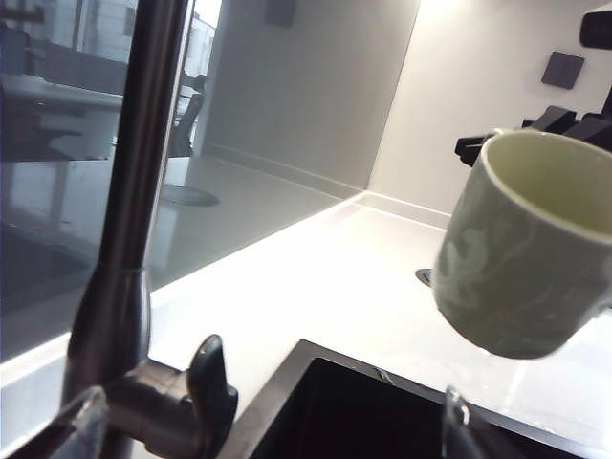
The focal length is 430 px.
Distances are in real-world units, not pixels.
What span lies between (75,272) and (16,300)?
0.04m

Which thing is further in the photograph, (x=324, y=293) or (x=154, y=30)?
(x=324, y=293)

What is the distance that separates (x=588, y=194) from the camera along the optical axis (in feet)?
0.80

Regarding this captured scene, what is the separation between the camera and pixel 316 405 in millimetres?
454

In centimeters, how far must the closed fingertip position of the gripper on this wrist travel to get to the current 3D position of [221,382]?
11.4

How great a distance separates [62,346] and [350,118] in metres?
0.77

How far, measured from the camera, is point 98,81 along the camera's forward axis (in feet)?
0.91

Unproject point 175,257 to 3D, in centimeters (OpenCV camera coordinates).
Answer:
(-13.7, 2.7, 43.0)

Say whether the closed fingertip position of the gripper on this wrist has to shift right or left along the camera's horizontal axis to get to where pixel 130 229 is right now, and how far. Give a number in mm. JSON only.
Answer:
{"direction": "left", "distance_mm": 80}

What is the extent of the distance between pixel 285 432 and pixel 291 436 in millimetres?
25

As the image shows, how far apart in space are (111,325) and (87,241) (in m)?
0.12

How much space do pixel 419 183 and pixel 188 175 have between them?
103.7 cm

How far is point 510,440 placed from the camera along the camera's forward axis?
1.377 feet

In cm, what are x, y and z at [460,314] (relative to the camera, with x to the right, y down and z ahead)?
(8.4, 4.8, 25.1)

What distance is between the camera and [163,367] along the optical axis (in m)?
0.24

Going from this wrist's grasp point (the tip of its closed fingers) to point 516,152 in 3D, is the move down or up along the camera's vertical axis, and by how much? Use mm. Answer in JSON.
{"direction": "up", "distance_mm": 82}

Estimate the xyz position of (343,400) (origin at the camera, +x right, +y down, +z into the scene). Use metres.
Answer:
(0.031, 0.176, 0.452)

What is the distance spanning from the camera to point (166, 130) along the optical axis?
20.6 centimetres

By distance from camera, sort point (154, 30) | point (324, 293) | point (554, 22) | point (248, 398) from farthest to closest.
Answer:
1. point (554, 22)
2. point (324, 293)
3. point (248, 398)
4. point (154, 30)

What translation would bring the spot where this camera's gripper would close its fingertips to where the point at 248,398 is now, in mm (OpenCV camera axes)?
(-47, 105, 277)

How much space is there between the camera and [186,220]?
0.44m

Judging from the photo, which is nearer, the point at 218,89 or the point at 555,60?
the point at 218,89

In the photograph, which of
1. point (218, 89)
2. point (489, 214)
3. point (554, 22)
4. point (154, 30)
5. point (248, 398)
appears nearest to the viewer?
point (154, 30)

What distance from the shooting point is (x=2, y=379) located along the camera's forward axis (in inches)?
10.03

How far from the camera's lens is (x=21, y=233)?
257 millimetres

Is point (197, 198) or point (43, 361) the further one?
point (197, 198)

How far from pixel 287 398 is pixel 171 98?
0.899 ft
